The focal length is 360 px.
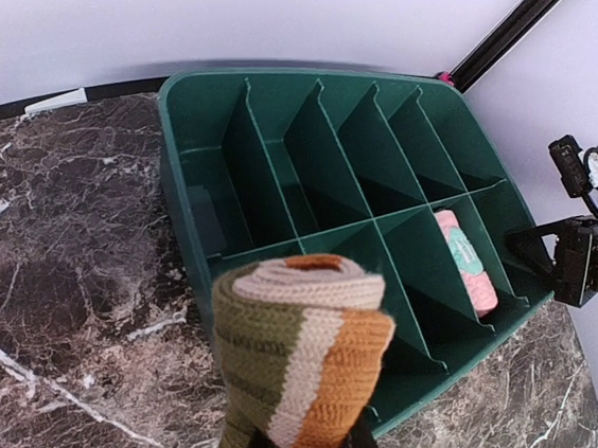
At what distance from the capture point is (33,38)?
8.44 inches

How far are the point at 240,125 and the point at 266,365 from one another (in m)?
0.214

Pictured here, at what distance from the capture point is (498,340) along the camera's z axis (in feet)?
0.726

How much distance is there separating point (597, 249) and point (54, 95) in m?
0.491

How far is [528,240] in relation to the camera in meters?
0.290

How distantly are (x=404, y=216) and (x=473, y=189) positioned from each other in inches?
4.80

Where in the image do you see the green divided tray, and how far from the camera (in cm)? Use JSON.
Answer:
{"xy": [292, 76], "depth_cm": 25.2}

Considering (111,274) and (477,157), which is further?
(477,157)

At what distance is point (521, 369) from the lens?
1.094 ft

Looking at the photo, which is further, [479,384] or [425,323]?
[479,384]

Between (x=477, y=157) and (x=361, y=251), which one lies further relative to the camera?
(x=477, y=157)

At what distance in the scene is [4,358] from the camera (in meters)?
0.171

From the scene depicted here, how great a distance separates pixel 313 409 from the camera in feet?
0.225

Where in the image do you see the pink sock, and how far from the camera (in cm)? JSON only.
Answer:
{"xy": [465, 260], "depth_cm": 27.4}

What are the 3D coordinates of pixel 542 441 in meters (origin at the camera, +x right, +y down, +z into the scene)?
(0.282, 0.252, 0.304)

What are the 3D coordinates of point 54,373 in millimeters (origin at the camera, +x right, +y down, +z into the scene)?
(-156, 95, 183)

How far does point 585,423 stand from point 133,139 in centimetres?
64.4

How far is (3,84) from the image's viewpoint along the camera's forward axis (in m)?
0.232

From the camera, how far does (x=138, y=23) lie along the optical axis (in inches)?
10.26
